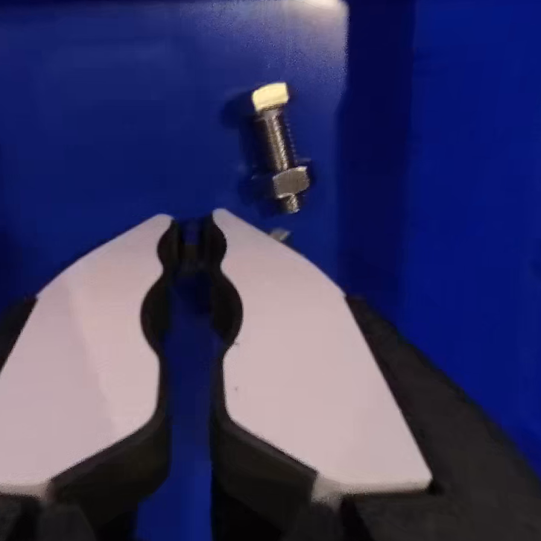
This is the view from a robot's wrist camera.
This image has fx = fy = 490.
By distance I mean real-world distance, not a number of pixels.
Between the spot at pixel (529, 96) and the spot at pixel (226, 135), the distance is 0.08 metres.
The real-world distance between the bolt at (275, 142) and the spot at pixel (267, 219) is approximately 0.03 metres.
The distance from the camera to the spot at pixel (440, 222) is 0.15 metres.
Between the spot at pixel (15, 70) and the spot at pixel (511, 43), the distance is 0.13 metres.
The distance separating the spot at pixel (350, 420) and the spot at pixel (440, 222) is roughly 0.09 metres.
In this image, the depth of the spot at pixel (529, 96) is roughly 0.12 metres.
